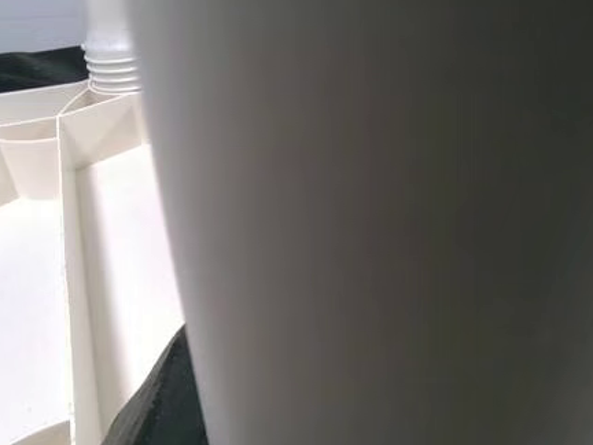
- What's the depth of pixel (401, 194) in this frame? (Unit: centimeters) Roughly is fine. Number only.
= 5
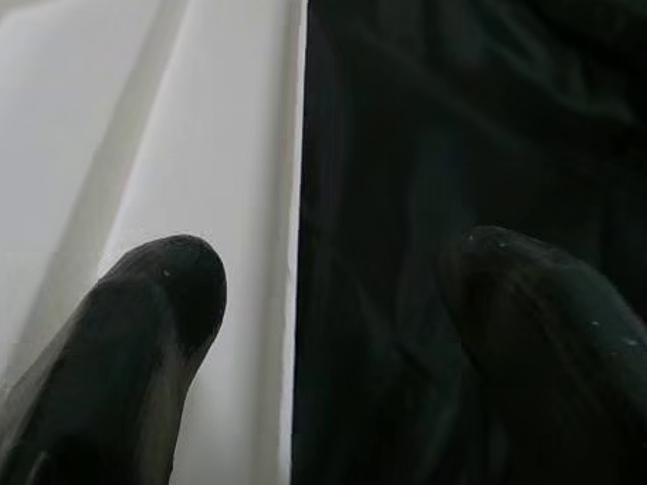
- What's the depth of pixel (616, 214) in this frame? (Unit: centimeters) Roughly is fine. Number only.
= 21
